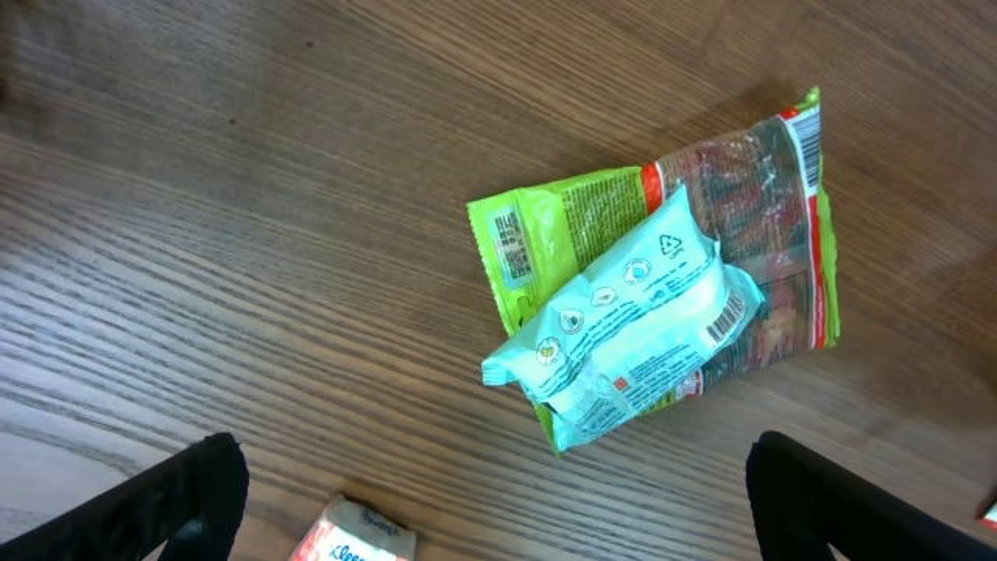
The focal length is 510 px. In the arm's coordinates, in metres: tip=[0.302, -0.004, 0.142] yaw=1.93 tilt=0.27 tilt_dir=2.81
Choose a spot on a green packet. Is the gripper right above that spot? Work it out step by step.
Green packet: at (546, 226)
Where the gripper would land: (443, 271)
Error right in the image ≈ 0.047 m
Error up in the image ≈ 0.023 m
Image right, in the arm's axes = (cos(yaw), sin(yaw)) = (cos(1.93), sin(1.93)) = (-0.352, 0.936)
Image up, in the arm's axes = (-sin(yaw), cos(yaw)) = (-0.936, -0.352)
Move = error right * image right + error up * image up = 0.047 * (-0.352, 0.936) + 0.023 * (-0.936, -0.352) = (-0.038, 0.036) m
Target = tip + move = (0.302, -0.004) + (-0.038, 0.036) = (0.264, 0.032) m
Distance to move = sqrt((-0.038)^2 + 0.036^2) = 0.052 m
Lined up (within 0.02 m)? 0.052 >= 0.02, so no
